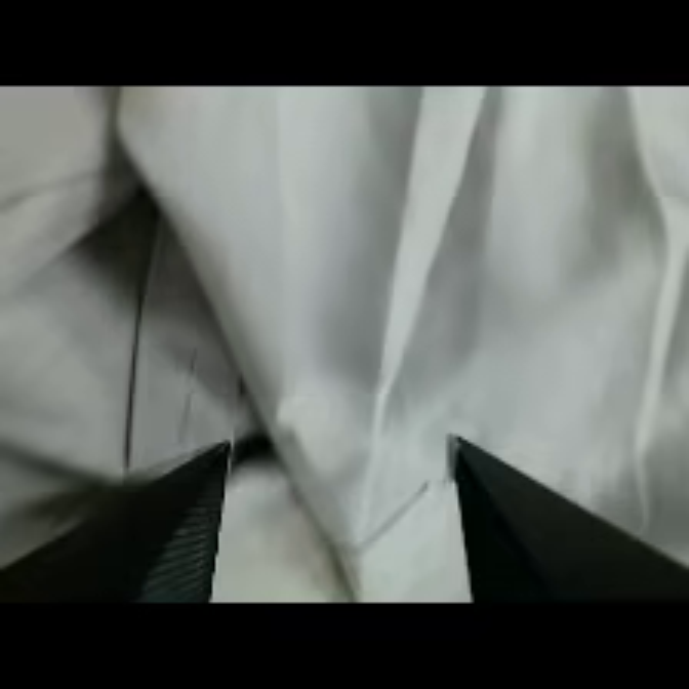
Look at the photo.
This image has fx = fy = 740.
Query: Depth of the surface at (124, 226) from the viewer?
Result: Maybe 151 mm.
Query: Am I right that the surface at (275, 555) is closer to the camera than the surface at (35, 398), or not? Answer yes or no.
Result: no
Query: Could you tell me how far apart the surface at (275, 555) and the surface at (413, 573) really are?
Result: That's roughly 55 mm.
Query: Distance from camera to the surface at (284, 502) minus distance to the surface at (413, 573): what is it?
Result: Estimated -36 mm.
